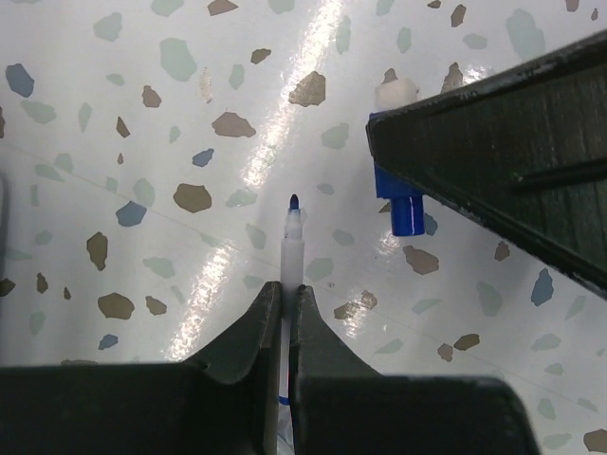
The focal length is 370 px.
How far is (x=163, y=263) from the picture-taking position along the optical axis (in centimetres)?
18.9

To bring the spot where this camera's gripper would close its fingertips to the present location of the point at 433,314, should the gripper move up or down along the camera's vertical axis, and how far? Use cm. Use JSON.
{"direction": "down", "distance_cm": 2.0}

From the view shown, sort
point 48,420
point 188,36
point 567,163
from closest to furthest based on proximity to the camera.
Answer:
point 48,420
point 567,163
point 188,36

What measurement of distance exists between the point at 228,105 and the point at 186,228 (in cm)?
6.4

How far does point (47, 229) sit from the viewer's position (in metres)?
0.19

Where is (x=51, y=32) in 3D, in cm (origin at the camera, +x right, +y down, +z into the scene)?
(-12.2, -9.4, 17.3)

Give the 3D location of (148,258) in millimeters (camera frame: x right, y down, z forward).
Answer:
(-83, 14, 189)

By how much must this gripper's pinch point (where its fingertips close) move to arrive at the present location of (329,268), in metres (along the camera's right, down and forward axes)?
(0.018, -0.005, 0.042)

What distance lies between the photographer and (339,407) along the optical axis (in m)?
0.03

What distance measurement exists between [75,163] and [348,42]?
14.6 cm

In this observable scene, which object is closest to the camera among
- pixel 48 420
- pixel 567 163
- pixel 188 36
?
pixel 48 420

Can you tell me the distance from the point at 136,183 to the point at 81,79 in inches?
2.18

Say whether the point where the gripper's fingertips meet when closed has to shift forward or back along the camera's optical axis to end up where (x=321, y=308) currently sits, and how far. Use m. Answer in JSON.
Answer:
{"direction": "forward", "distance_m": 0.045}

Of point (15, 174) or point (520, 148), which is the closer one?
point (520, 148)

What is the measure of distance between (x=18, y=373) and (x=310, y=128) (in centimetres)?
16.2

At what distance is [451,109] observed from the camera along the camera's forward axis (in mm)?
82

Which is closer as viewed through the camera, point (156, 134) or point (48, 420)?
point (48, 420)

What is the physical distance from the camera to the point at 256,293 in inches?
7.55

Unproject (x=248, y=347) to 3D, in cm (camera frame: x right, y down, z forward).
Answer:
(-1.4, 2.6, 8.4)

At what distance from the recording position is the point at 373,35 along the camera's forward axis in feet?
0.57

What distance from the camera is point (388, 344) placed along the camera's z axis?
196 millimetres

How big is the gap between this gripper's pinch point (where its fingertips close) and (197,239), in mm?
66

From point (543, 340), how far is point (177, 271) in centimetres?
19.7

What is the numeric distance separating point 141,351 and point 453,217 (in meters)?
0.18

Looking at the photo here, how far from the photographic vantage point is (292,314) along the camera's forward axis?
0.353ft

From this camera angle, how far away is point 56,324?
0.19 metres

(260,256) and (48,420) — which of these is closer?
(48,420)
